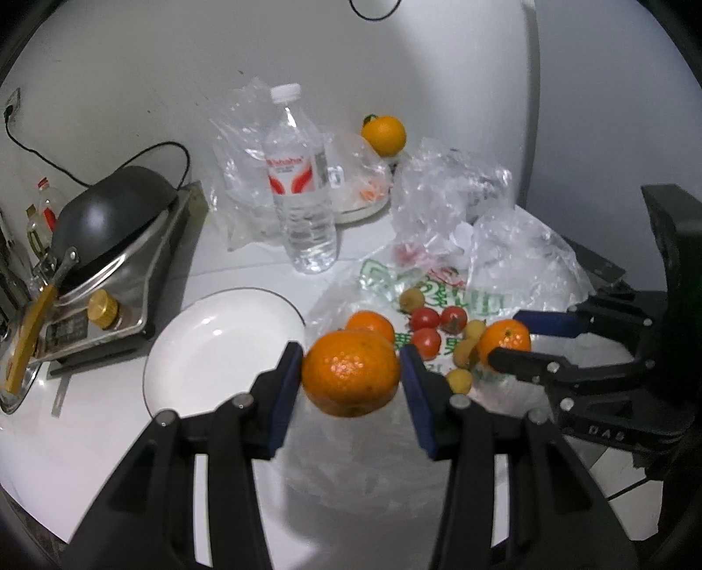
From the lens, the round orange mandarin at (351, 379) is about ten centimetres away.
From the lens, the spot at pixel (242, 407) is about seven centimetres away.
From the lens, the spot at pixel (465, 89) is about fifty-four centimetres away.
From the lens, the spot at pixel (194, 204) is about fifty-four centimetres away.
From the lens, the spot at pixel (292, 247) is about thirty-two centimetres away.
